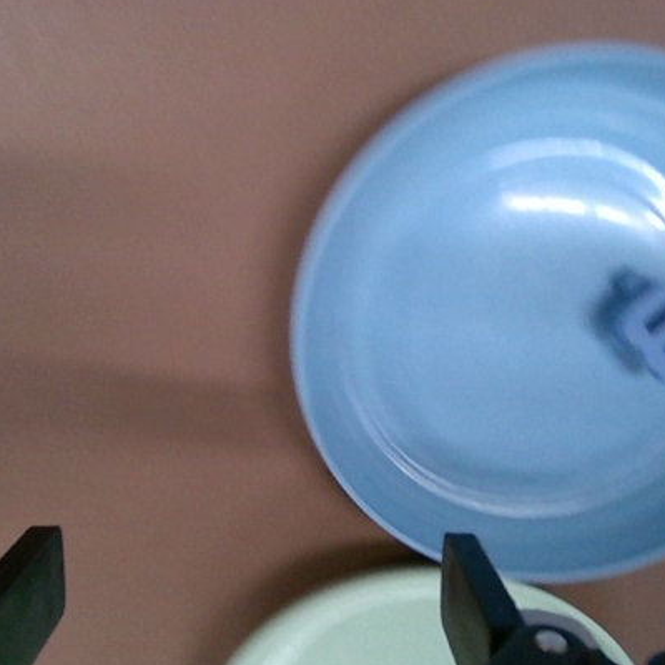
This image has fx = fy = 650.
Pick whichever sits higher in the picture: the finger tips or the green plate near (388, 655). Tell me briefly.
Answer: The finger tips are higher in the picture.
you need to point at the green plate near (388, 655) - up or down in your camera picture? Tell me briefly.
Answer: Down, toward the green plate near (388, 655).
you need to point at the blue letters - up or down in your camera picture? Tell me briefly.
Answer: Up, toward the blue letters.
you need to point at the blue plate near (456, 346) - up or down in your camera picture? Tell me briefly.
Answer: Up, toward the blue plate near (456, 346).
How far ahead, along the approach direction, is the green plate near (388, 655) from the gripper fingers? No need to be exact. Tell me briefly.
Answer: Around 114 millimetres forward.
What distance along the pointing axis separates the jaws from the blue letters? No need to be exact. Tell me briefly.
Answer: 85 millimetres forward.
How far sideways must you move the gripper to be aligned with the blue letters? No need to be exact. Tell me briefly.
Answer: Something like 148 millimetres to the right.
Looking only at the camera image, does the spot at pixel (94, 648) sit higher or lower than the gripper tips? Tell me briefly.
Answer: In the camera image, the spot at pixel (94, 648) appears lower than the gripper tips.
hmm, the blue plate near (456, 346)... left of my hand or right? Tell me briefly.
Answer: Confirmed: right.
